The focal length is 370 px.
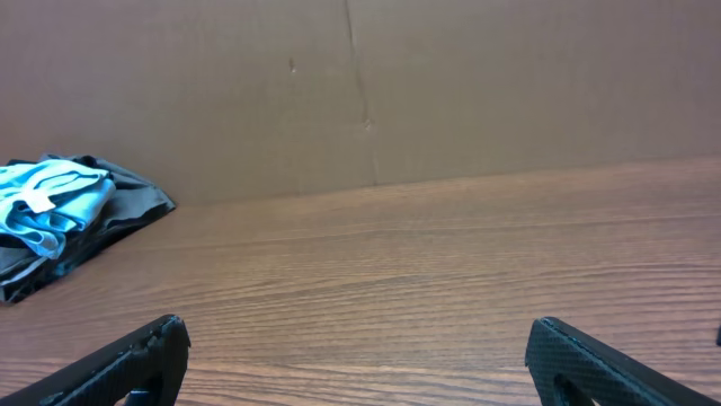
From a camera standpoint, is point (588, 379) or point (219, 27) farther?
point (219, 27)

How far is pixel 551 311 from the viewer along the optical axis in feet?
1.067

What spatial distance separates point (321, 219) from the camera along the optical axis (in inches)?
22.60

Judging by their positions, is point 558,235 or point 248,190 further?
point 248,190

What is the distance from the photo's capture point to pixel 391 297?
38.1cm

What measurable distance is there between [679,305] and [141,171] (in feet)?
2.691

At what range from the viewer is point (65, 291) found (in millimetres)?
513

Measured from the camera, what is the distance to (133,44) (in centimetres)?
59.6

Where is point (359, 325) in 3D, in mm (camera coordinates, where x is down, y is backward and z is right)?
(120, -354, 2)

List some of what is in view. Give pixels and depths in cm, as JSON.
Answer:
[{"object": "brown cardboard wall", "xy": [361, 91], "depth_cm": 57.8}]

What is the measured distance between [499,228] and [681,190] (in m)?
0.238

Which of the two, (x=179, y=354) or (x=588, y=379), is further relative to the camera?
(x=179, y=354)

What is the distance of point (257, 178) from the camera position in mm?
677

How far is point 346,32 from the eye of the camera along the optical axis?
541 millimetres

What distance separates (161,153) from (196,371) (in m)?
0.481

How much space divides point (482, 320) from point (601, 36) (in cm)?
43.0

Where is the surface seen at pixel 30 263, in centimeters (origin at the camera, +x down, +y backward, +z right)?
(8.9, -52.0, -46.9)

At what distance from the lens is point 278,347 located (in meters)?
0.346
